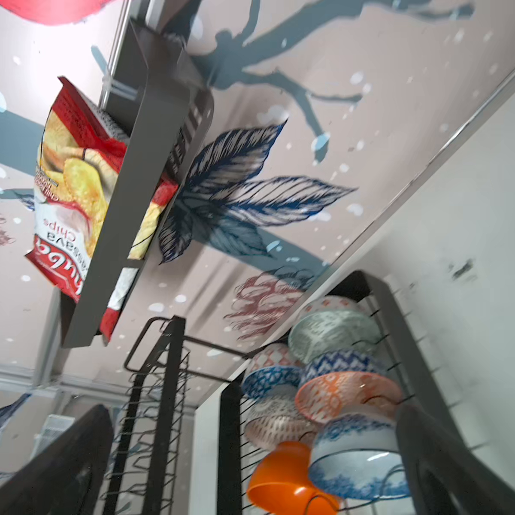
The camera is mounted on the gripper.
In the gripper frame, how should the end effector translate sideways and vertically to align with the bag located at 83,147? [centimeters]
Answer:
17.5 cm to the left; 4.5 cm up.
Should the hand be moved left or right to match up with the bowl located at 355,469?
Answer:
Right.
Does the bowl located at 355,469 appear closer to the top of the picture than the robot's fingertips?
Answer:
No.
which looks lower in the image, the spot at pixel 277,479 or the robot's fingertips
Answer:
The spot at pixel 277,479.
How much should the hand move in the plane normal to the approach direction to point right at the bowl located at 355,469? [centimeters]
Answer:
11.3 cm to the right; 25.6 cm down.
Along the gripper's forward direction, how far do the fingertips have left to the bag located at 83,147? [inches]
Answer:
10.1 in.
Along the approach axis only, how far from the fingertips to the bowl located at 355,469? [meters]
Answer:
0.122 m.
